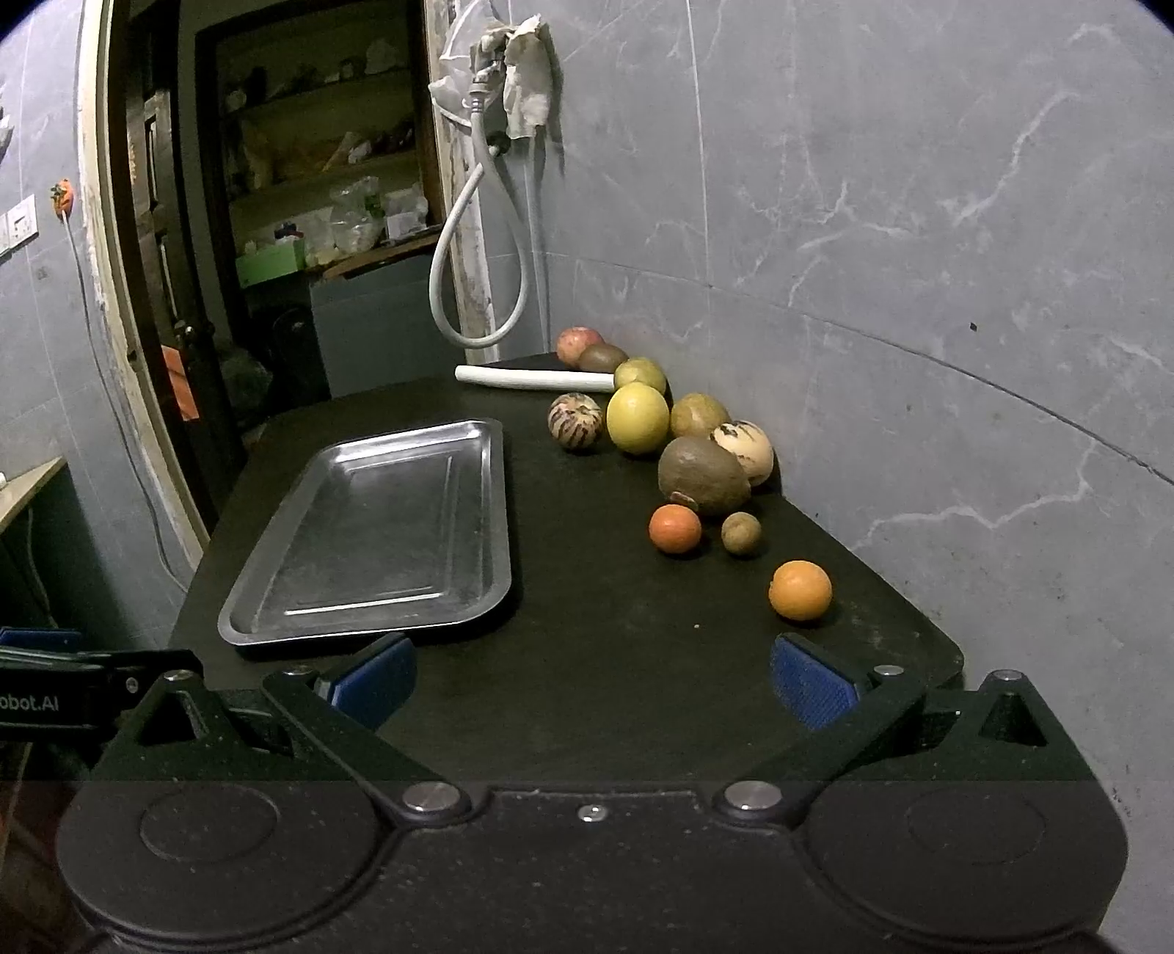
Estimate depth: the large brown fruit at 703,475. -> Looks like 36.5 cm.
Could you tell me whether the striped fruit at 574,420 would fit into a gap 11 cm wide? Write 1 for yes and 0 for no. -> 1
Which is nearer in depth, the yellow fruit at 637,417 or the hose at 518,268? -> The yellow fruit is closer to the camera.
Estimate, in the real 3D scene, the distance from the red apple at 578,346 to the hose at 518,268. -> Straight line: 37.3 cm.
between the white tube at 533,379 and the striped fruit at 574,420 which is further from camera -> The white tube lies farther out.
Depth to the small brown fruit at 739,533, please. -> That's 34.1 cm.
